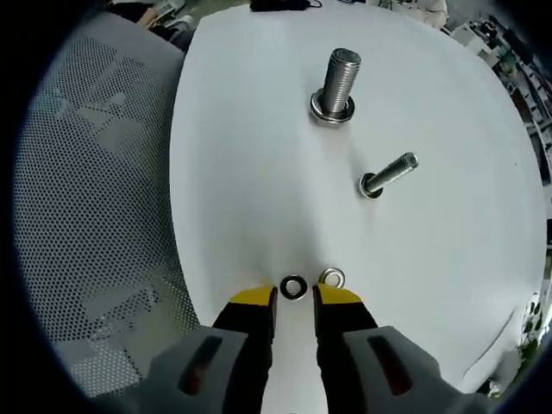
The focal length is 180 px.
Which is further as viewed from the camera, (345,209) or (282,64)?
(282,64)

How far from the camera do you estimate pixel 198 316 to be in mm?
121

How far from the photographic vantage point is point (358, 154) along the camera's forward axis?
137 millimetres

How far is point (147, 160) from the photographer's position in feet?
0.485

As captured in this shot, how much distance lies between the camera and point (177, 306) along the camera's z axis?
132mm

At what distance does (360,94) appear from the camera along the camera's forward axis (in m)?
0.147

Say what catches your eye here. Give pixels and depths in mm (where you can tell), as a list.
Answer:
- brighter washer (331, 278): 124 mm
- white table (250, 172): 137 mm
- thick threaded stud (336, 79): 92 mm
- dark washer (293, 286): 124 mm
- thinner bolt (388, 174): 92 mm
- grey mesh chair (95, 198)

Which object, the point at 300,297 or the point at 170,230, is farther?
the point at 170,230

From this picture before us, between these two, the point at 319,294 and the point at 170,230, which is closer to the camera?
the point at 319,294

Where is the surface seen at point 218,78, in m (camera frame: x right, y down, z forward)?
(-0.077, -0.144, 0.155)

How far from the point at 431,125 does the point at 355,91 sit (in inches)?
3.83

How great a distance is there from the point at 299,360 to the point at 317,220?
0.122 m

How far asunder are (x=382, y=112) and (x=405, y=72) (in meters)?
0.113

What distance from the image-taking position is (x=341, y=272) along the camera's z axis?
4.91 inches

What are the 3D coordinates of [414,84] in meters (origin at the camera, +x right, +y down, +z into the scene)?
(0.163, -0.157, 0.151)

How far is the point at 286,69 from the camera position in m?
0.153

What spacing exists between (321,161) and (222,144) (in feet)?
0.275

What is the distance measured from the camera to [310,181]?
13.5 cm
